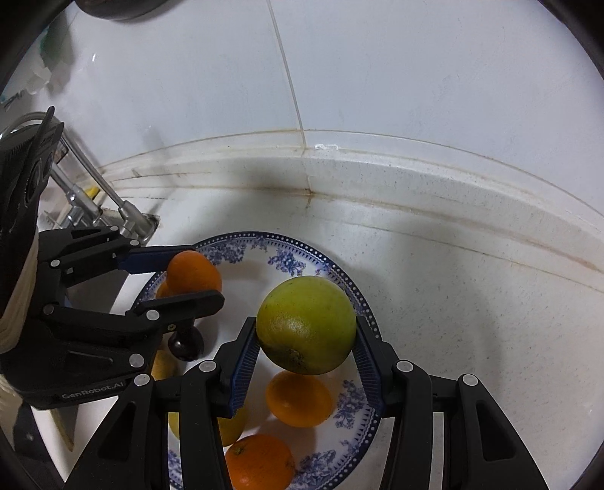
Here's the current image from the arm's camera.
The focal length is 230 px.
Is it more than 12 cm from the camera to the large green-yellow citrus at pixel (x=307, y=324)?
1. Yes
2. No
2
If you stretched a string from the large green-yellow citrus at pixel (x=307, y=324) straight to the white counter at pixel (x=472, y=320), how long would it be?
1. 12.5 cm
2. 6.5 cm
1
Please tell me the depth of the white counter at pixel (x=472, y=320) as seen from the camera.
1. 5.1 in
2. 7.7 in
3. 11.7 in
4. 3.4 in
1
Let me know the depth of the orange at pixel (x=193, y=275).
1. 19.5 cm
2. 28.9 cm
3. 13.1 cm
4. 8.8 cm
3
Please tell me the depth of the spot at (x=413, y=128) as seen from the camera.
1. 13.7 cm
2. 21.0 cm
1
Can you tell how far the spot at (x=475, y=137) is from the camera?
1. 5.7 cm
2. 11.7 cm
2
